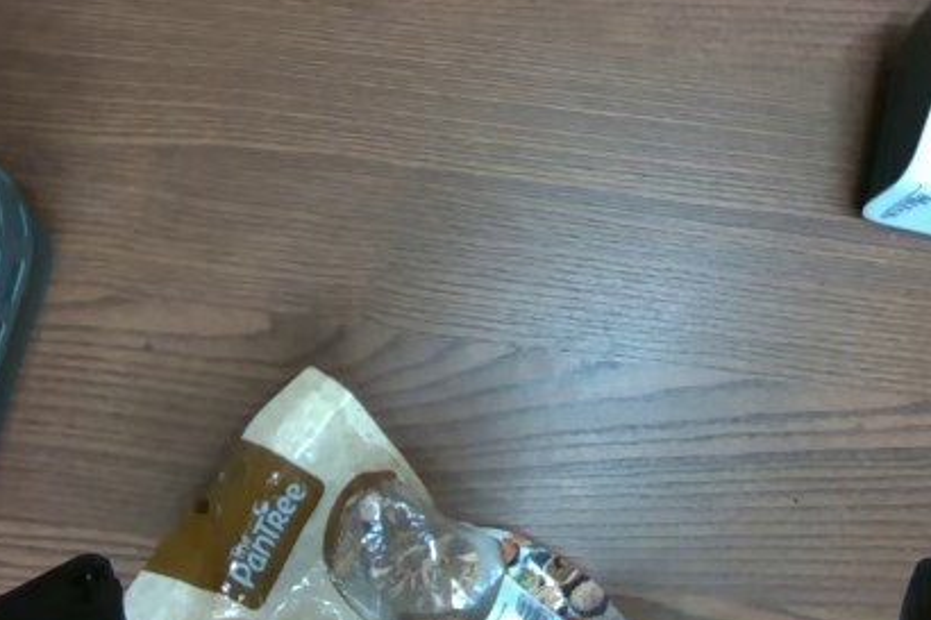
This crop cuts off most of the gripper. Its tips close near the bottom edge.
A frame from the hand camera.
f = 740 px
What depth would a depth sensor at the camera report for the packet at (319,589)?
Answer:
about 354mm
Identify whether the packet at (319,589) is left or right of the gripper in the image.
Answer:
left
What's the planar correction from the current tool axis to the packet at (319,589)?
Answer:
88mm left and 191mm down
